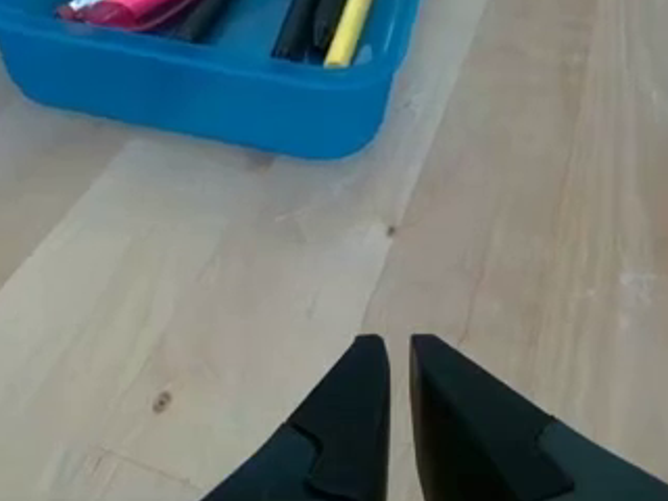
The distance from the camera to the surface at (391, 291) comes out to 189 mm.
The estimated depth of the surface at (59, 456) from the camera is 151 mm.
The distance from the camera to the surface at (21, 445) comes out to 152 mm.
